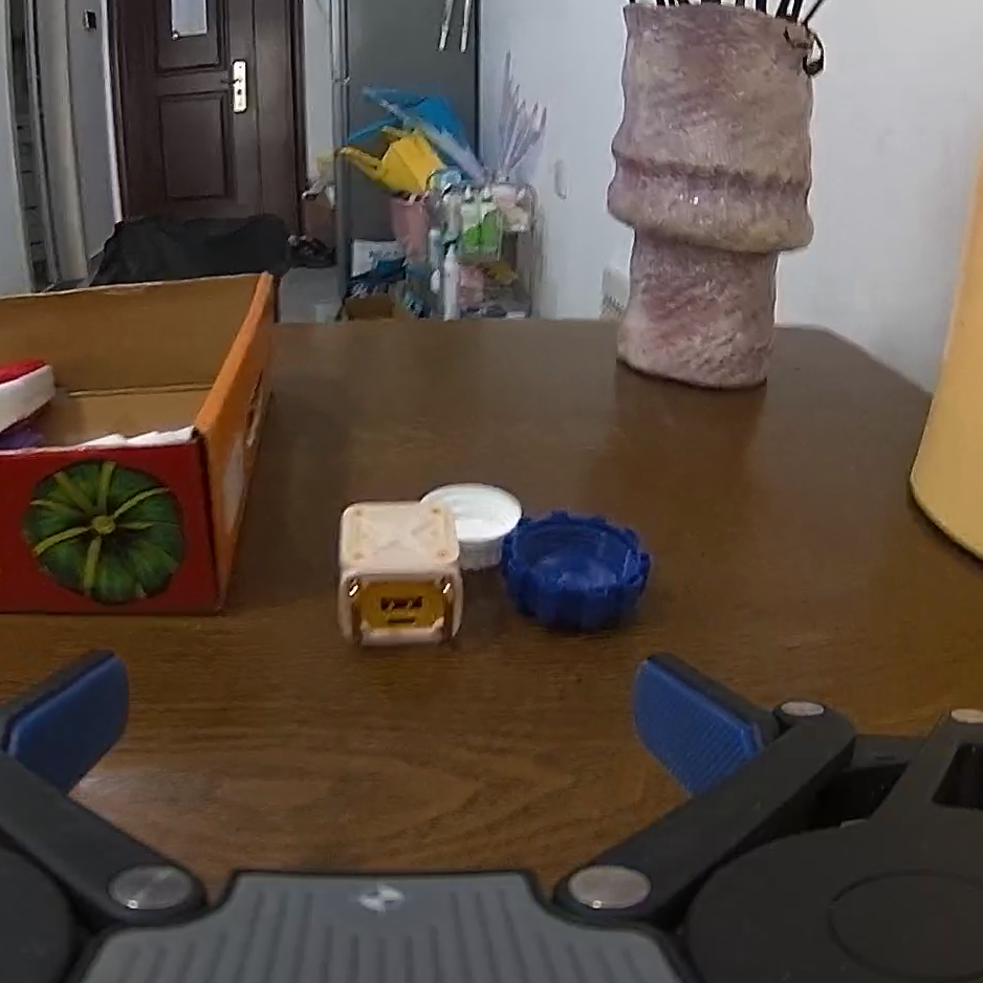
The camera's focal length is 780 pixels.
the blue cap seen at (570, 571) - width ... 5.1 cm
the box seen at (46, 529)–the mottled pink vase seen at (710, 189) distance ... 38.5 cm
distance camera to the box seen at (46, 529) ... 25.1 cm
